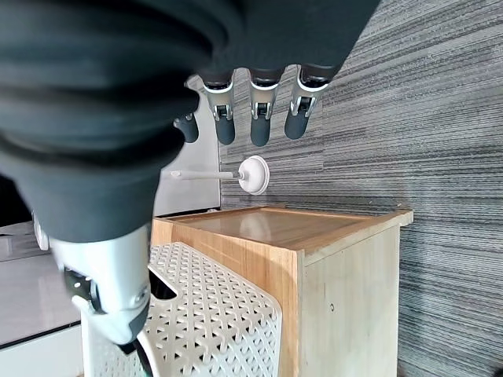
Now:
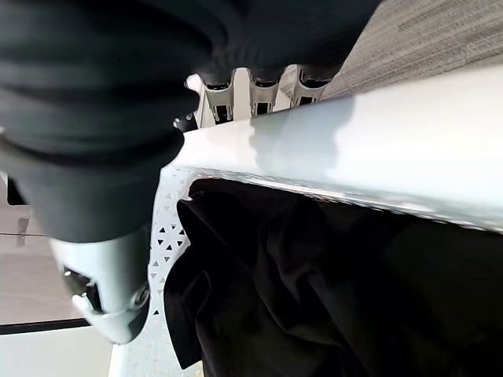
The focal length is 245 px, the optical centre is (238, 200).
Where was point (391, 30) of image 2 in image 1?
hidden
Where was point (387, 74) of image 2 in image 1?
hidden
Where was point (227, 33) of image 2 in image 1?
on the gripper
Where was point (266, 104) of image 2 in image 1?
on the gripper
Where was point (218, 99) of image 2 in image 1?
on the gripper
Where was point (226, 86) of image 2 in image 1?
on the gripper
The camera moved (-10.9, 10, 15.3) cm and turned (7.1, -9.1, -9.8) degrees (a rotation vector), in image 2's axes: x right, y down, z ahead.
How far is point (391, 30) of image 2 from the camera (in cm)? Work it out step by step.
Same point in image 1: hidden, so can't triangulate
Depth by eye ≈ 64.7 cm
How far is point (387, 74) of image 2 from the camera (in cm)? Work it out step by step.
Same point in image 1: hidden, so can't triangulate
Depth by eye ≈ 64.3 cm
